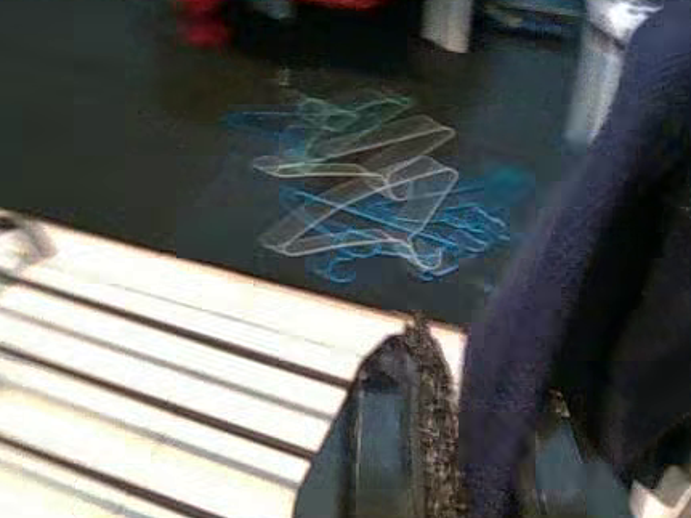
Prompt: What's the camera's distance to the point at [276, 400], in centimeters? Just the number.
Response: 89.3

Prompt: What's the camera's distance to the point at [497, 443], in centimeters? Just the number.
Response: 7.0

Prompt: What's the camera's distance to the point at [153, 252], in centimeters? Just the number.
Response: 107.5

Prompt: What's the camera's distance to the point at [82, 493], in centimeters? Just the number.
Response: 82.2

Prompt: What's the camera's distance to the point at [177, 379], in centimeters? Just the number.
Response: 92.1

